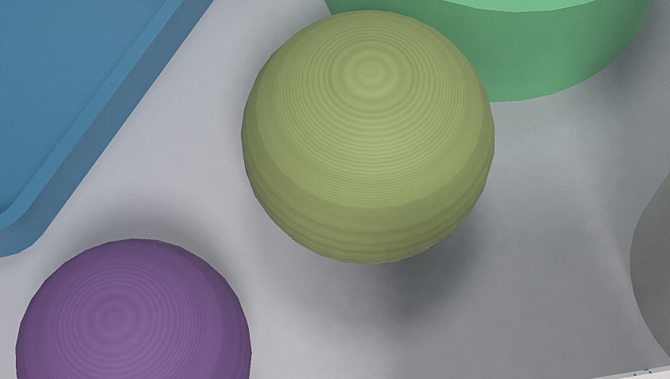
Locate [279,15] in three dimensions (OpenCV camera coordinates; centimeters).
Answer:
(-1.8, -5.6, 33.1)

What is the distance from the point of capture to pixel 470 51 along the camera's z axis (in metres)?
0.293

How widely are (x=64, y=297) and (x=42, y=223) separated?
66mm

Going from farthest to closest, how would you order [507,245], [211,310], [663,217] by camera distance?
[507,245] > [663,217] > [211,310]

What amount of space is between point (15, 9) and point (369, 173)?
14.9cm

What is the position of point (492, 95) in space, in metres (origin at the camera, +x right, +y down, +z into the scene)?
(0.048, -0.028, 0.314)

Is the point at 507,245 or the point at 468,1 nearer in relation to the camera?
the point at 468,1

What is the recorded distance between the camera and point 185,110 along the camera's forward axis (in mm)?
316

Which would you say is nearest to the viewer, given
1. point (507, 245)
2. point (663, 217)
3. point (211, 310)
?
point (211, 310)

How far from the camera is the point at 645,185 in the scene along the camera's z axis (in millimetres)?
305

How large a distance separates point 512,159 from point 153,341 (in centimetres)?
13.0

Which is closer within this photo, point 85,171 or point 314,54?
point 314,54

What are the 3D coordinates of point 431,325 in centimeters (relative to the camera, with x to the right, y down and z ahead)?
(2.7, 3.8, 28.7)

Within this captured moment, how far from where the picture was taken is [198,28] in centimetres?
32.9

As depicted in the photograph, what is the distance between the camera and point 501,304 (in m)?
0.290

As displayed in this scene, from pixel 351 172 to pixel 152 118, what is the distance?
9.5cm

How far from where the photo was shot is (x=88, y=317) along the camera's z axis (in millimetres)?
230

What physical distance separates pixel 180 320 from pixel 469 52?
11.7cm

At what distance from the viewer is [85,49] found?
32.2cm

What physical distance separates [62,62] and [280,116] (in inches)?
4.03

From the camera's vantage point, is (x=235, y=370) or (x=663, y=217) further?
(x=663, y=217)

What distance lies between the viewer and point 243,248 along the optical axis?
297 mm

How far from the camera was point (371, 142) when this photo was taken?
9.49 inches
